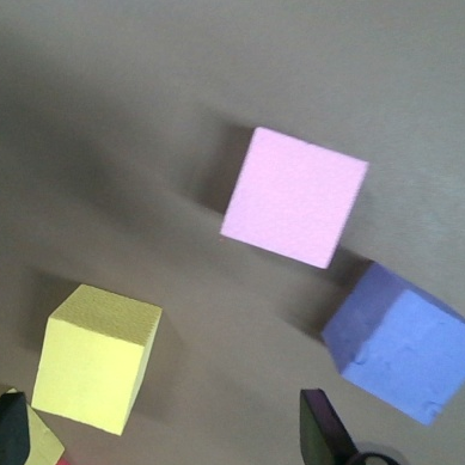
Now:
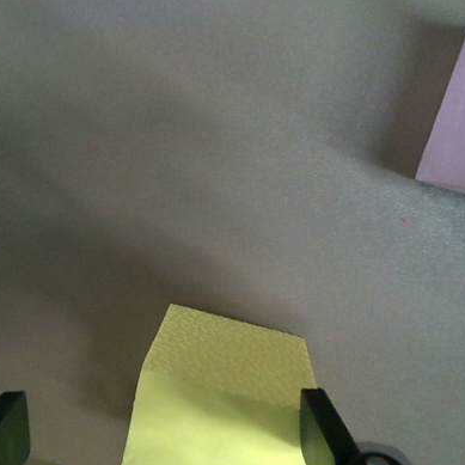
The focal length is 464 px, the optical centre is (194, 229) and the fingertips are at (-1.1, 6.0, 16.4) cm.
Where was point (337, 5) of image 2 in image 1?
[181, 108]
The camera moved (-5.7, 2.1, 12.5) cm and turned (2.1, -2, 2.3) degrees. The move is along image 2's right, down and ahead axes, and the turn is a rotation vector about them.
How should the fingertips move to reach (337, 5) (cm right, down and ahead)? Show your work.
In image 1: (181, 108)
Lens distortion: small
Without the rotation = (181, 108) rotated by (-2.1, 2, -2.3) degrees = (193, 126)
Parallax in x = 193 − 337 = -144 px
Pixels from centre = 193 − 194 = -1 px
Depth = (focal length × move right − pixels from centre × move ahead) ÷ parallax = (464 × (-5.7) − (-1) × 12.5) ÷ (-144) = (-2644.8 − (-12.5)) ÷ (-144) = -2632.3 ÷ (-144) = 18.3 cm
Right of the camera = (x − centre x) × depth ÷ focal length = (337 − 194) × 18.3 ÷ 464 = 5.6 cm
Down from the camera = (y − centre y) × depth ÷ focal length = (5 − 229) × 18.3 ÷ 464 = -8.8 cm
Offset = (right, down, depth) − fingertips = (5.6, -8.8, 18.3) − (-1.1, 6.0, 16.4) = (6.7, -14.8, 1.9) cm
Between the fingers? no
